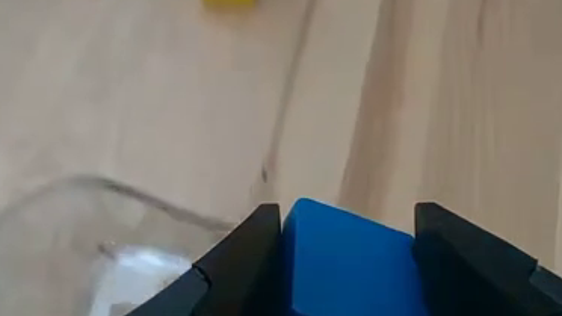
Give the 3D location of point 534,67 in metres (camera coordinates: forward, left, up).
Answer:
(0.336, -0.177, 0.064)

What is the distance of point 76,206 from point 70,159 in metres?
0.025

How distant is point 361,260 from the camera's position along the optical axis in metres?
0.093

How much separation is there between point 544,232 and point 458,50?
130 mm

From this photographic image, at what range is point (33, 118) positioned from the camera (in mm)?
260

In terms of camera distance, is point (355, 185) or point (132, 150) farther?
point (355, 185)

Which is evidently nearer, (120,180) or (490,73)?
(120,180)

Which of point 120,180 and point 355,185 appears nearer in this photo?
point 120,180

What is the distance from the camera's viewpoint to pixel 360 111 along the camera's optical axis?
0.983ft

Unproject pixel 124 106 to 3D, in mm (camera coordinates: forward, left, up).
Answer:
(272, 86, 29)

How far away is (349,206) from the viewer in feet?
0.930

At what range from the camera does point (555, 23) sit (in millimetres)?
349

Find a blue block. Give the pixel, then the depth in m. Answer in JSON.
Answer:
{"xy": [349, 300], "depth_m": 0.088}

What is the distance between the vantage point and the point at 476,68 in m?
0.325

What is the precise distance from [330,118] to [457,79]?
0.095m

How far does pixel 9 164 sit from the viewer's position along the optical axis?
0.829 ft

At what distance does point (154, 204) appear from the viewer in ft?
0.860

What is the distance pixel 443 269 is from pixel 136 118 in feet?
0.727
